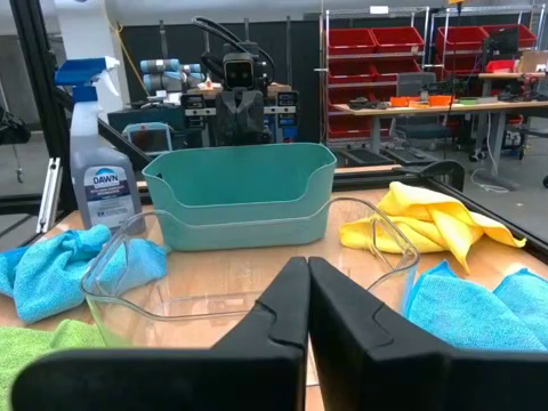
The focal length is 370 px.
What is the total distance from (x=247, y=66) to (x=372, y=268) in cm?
35.1

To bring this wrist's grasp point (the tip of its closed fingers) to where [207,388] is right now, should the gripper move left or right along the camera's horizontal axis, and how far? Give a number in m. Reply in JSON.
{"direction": "left", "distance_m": 0.017}

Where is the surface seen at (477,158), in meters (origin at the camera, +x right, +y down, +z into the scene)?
(2.089, -0.485, 3.778)

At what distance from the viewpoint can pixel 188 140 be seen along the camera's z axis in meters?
2.606

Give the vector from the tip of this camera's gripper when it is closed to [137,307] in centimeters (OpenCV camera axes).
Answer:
(-15.3, 8.7, 27.6)

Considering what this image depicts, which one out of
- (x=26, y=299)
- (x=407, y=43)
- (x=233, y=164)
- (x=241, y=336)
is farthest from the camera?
(x=407, y=43)

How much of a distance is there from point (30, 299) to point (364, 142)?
3.547 meters

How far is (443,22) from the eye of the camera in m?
3.797

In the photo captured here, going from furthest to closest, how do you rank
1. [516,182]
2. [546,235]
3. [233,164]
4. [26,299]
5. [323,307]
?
1. [516,182]
2. [546,235]
3. [233,164]
4. [26,299]
5. [323,307]

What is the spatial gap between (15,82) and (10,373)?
426.0cm

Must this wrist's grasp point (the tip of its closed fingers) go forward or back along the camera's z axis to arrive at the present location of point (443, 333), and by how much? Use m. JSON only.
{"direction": "forward", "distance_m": 0.201}

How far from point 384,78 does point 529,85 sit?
123.4 cm

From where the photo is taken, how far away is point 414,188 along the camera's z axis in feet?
1.704

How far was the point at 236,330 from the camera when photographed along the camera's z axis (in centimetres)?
6.4

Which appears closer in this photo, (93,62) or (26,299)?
(26,299)

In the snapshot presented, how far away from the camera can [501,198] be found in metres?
2.913

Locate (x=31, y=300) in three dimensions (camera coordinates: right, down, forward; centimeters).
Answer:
(-25.7, 10.1, 38.8)

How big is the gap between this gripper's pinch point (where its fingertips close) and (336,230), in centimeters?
47.5

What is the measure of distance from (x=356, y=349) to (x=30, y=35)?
0.776 metres

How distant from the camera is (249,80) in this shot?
581mm

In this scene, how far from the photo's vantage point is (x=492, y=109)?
2837 millimetres

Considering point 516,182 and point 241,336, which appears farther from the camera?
point 516,182

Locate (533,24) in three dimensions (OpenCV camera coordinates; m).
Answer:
(2.718, -1.894, 3.850)

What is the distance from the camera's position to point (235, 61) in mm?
562

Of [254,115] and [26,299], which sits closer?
[26,299]

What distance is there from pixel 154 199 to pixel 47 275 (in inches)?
6.11

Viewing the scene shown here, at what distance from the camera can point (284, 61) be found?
372.7cm
